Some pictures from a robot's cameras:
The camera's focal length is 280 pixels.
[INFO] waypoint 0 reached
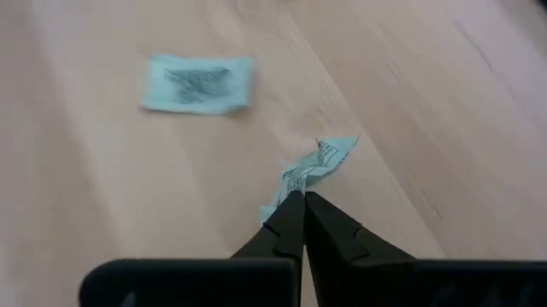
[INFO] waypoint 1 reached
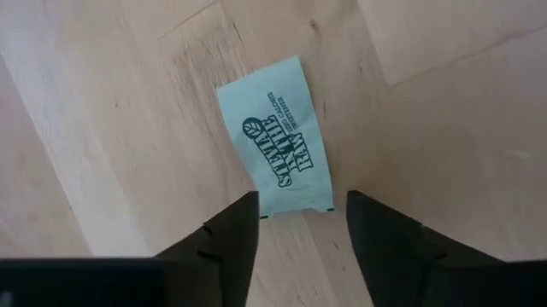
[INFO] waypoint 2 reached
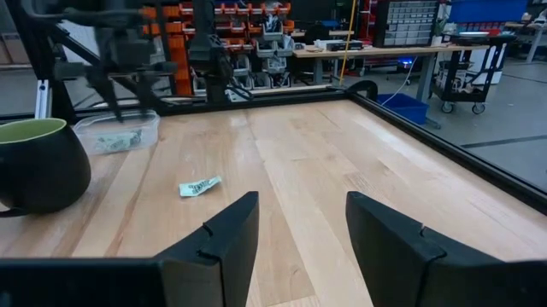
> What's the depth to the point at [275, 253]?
11.4 in.
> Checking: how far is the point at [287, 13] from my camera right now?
84.9 in.
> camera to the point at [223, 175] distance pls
16.8 in.
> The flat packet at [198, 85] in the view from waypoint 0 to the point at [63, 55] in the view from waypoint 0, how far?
3.1 in.
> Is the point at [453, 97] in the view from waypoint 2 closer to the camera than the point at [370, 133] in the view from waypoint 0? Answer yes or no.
No.
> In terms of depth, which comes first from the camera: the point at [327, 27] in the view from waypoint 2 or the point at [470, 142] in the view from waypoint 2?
The point at [470, 142] in the view from waypoint 2.
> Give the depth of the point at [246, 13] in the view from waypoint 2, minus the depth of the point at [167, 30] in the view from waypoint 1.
79.2 in.
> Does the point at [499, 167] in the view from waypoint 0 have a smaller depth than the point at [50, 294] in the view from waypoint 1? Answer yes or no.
No.
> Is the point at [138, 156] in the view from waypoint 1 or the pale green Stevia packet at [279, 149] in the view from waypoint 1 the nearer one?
The pale green Stevia packet at [279, 149] in the view from waypoint 1.
